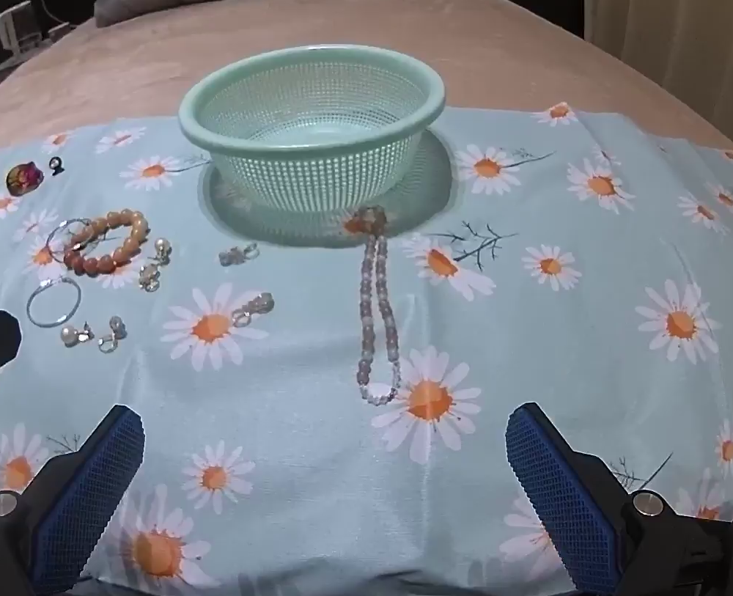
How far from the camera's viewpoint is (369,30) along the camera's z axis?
70.5 cm

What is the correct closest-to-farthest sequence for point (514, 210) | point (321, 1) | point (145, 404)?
point (145, 404) → point (514, 210) → point (321, 1)

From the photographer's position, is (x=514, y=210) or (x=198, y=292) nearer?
(x=198, y=292)

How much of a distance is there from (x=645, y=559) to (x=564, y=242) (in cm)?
27.8

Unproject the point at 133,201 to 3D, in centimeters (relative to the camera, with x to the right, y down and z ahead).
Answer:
(-20.0, -8.2, 34.5)

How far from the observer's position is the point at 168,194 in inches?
14.03

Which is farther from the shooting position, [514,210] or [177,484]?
[514,210]

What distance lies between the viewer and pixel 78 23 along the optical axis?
1434mm

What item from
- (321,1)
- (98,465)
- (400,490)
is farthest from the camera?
(321,1)

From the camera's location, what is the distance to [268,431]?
0.221 m

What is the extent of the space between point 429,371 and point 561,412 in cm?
7.7

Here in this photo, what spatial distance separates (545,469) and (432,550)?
0.397 ft

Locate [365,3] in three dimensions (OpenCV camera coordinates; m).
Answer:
(0.015, -0.706, 0.921)

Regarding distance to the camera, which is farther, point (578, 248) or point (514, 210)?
point (514, 210)

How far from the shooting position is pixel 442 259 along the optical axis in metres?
0.292

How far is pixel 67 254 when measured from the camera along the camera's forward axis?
0.289 meters

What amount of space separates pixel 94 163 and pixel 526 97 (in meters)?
0.498

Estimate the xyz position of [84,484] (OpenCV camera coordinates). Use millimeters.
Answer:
(-57, 40, 74)

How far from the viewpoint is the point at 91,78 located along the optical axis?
642 mm

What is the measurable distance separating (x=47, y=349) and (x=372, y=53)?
1.208 feet

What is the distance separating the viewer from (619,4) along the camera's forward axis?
3.854 ft

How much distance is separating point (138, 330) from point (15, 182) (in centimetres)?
31.0

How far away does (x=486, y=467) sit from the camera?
0.682 ft
